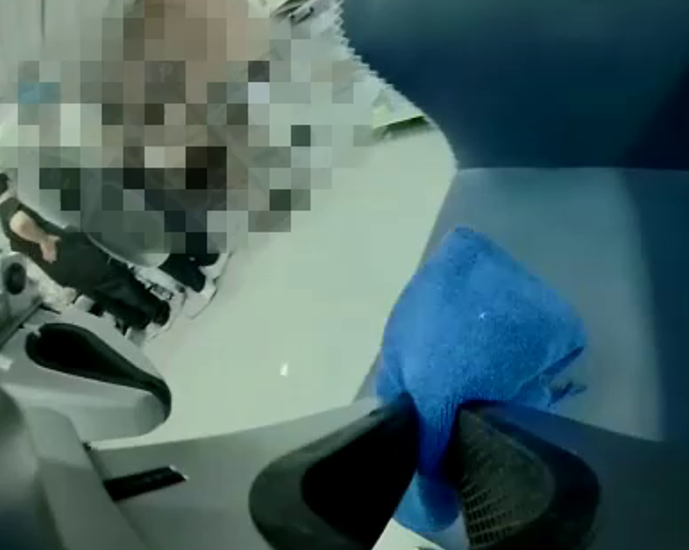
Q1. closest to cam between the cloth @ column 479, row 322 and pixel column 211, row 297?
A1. the cloth @ column 479, row 322

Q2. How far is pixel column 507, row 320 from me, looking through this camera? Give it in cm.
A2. around 9.5 centimetres

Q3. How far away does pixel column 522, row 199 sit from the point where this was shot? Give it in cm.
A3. around 24.5 centimetres

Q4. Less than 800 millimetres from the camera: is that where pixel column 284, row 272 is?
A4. no

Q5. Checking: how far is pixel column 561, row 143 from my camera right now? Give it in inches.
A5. around 8.3 inches

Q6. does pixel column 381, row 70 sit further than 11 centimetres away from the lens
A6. yes

